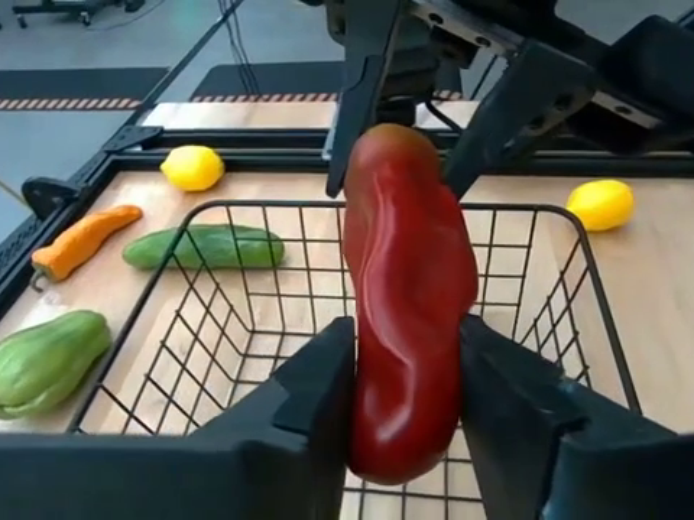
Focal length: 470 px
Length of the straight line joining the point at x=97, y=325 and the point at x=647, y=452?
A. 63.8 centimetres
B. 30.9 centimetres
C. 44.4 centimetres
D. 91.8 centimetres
C
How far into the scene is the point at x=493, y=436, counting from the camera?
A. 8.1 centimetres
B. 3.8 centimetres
A
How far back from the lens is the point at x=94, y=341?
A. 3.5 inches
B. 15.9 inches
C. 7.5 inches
B
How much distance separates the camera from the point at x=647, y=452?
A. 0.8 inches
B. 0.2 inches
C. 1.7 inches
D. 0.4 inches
C
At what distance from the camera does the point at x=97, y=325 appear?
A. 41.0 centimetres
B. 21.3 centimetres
A
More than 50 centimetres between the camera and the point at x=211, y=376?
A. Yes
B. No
B
